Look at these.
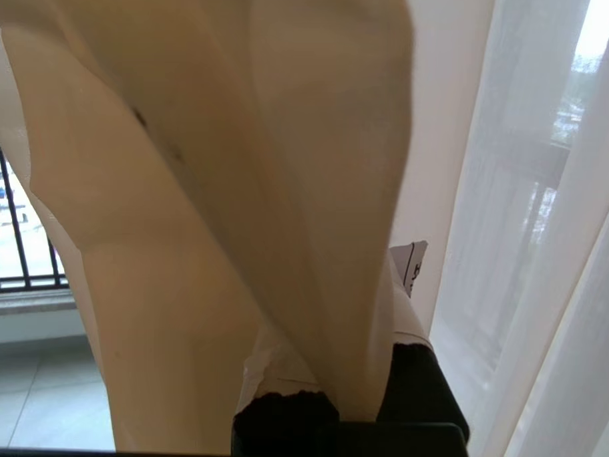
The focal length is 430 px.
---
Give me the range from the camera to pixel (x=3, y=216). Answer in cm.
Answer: 176
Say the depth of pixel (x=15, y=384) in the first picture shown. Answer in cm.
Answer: 175
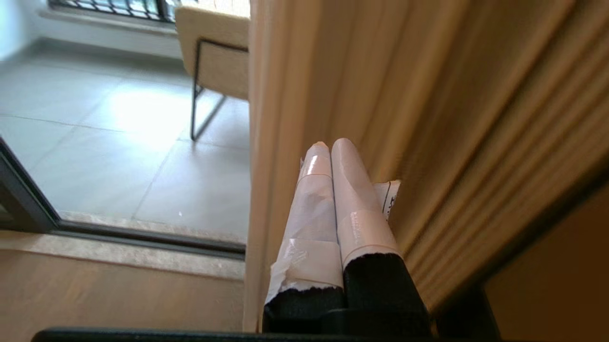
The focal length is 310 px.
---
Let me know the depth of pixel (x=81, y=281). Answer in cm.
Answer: 114
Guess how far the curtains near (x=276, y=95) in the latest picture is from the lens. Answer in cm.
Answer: 38
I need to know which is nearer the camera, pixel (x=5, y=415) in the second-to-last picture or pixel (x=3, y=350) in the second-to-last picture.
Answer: pixel (x=5, y=415) in the second-to-last picture
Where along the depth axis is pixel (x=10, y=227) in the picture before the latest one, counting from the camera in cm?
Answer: 179
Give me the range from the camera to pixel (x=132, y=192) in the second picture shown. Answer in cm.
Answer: 148
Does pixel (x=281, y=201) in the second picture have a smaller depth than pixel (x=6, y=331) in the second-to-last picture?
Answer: Yes
